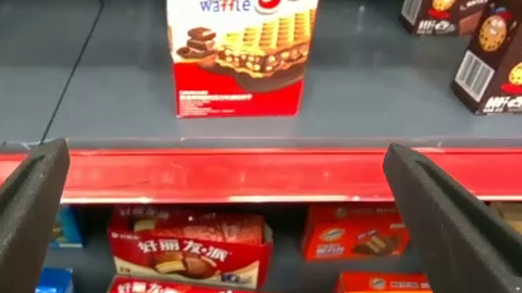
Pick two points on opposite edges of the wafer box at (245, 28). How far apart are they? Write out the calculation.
Actual span ≈ 10.2 cm
Edge pixels: (167, 28), (313, 28)
Span in the image = 313 − 167 = 146 px
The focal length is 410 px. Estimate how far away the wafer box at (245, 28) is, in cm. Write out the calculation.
Distance = focal length × actual span / span in the image = 410 × 10.2 / 146 = 28.6 cm
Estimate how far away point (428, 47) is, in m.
0.427
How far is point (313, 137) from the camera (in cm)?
31.6
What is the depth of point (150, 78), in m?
0.380
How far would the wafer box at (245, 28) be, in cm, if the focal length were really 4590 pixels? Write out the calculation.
Distance = focal length × actual span / span in the image = 4590 × 10.2 / 146 = 320.7 cm
